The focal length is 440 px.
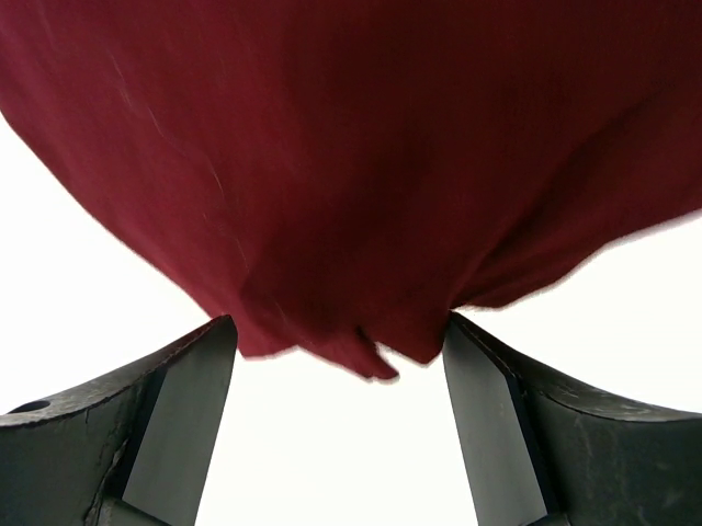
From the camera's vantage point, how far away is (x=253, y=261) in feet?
0.440

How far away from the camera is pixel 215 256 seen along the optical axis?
14.0 centimetres

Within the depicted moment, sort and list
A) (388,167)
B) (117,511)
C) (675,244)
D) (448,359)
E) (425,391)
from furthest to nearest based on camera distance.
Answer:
(425,391) → (675,244) → (448,359) → (388,167) → (117,511)

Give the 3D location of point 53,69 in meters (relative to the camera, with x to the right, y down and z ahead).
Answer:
(-0.082, -0.054, 0.117)

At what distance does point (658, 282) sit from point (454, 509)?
9.94 inches

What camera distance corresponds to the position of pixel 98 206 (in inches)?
5.86

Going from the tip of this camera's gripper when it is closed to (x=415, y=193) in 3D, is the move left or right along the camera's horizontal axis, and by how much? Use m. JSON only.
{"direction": "right", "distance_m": 0.021}

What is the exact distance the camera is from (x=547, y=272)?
5.30 inches

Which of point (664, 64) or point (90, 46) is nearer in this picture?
point (664, 64)

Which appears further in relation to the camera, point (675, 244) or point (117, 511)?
point (675, 244)

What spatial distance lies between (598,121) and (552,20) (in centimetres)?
2.6

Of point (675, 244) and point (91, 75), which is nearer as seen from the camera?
point (91, 75)

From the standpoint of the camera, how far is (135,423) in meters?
0.081

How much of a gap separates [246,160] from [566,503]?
0.101 metres

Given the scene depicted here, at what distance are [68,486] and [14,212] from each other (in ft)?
1.265

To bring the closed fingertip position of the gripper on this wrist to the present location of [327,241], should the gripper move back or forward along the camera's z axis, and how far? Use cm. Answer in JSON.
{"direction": "back", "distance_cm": 2.6}

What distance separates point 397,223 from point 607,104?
0.180 ft

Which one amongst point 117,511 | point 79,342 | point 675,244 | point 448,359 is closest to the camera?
point 117,511

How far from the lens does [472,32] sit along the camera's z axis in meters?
0.086

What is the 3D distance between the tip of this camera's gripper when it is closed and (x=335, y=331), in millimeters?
6

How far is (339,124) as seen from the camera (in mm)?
102

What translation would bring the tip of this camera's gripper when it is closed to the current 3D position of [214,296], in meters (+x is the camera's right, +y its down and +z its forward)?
(-0.045, -0.008, 0.008)

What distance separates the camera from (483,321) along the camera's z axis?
27.8 centimetres

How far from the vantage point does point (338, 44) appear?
9.2 cm

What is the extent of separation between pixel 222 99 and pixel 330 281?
0.058m

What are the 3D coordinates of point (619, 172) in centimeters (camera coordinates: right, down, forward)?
(6.6, -2.3, 10.6)

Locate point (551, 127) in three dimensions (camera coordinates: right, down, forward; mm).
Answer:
(45, -31, 97)
